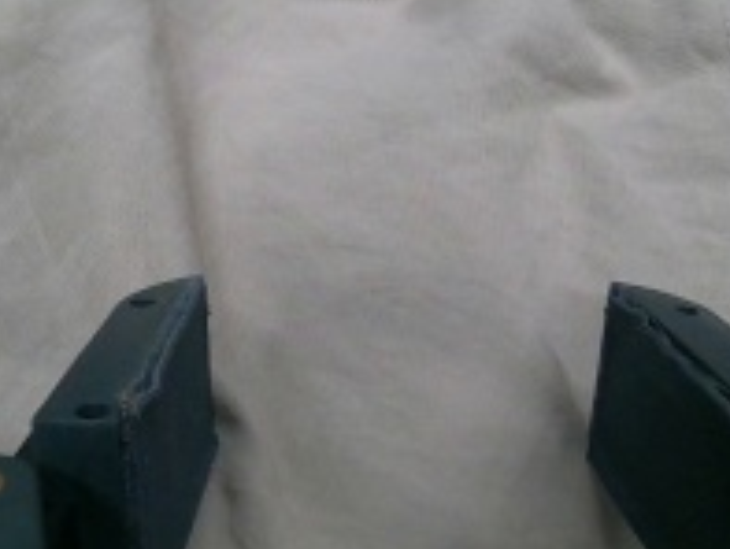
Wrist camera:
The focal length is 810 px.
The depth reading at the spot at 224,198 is 12.9 centimetres.
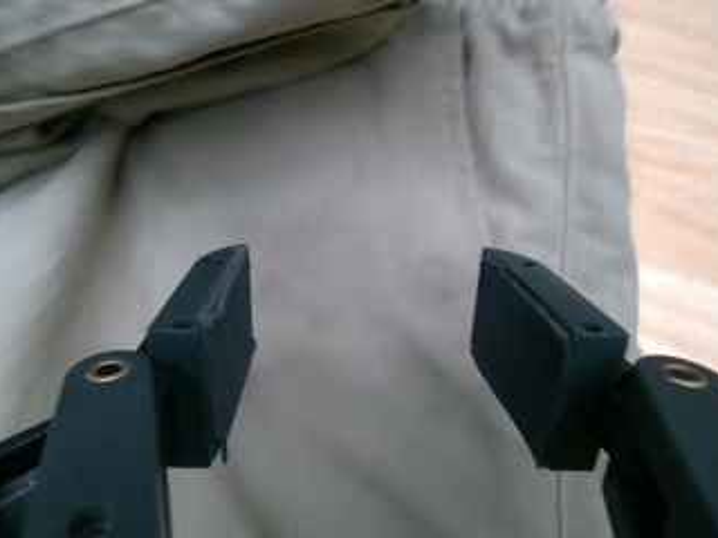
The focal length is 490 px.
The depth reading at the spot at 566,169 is 14.6 centimetres.
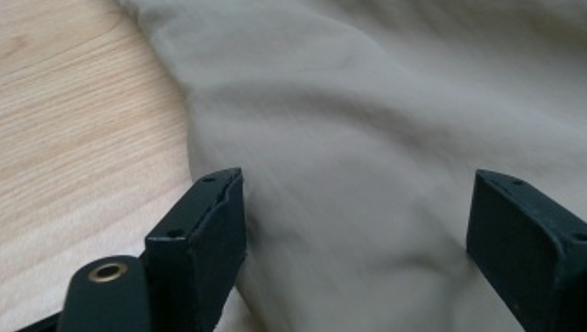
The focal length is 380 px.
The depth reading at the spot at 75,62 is 16.6 centimetres.
